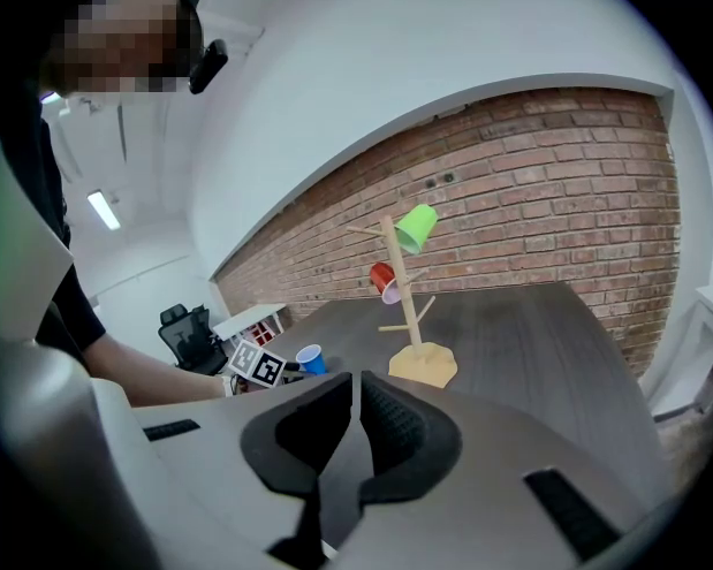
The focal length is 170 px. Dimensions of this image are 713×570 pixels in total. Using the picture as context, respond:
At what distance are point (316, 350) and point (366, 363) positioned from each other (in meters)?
0.15

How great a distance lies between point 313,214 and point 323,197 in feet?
0.42

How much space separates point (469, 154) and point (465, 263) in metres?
0.41

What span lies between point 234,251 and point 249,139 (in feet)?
4.10

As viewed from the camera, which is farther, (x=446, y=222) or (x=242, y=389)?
(x=446, y=222)

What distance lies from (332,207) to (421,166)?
493mm

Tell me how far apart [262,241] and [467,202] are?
1.55 meters

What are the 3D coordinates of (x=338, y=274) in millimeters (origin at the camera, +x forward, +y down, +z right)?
(1053, -63, -112)

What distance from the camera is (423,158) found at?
565 mm

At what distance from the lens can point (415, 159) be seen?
583mm

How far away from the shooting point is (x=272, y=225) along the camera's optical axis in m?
1.26

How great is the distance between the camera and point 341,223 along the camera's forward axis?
0.90 meters

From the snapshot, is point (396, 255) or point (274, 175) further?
point (274, 175)

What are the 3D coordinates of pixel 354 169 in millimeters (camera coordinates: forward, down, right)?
(739, -546, -11)

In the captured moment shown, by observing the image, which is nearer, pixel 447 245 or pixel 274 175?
pixel 447 245

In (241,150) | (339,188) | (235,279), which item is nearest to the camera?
(339,188)

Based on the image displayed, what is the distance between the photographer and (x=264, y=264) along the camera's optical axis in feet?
5.12

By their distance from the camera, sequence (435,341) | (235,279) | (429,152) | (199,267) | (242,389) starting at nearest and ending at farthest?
1. (242,389)
2. (435,341)
3. (429,152)
4. (235,279)
5. (199,267)

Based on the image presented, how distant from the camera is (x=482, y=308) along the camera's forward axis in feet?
1.66

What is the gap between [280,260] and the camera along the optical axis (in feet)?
4.51

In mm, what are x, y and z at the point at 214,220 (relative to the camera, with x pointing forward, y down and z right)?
(1704, -788, -1716)

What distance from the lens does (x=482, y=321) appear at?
1.459 feet

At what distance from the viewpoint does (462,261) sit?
635 millimetres
